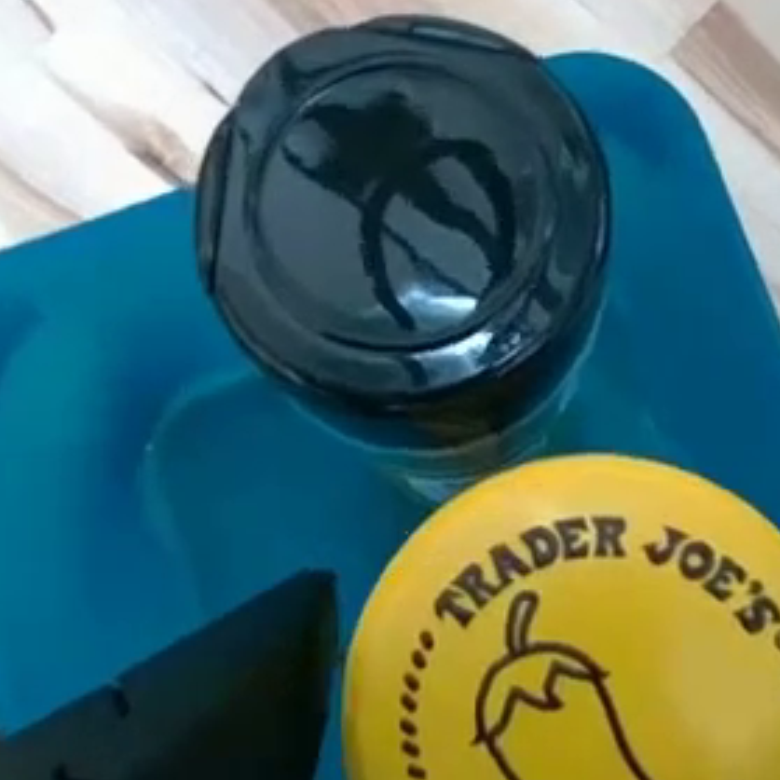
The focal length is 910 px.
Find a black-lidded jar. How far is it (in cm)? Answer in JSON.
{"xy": [406, 188], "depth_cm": 9.0}
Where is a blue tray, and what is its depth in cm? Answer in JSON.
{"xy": [51, 398], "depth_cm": 16.0}
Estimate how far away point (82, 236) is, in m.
0.142
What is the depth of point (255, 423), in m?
0.200
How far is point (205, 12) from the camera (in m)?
0.216
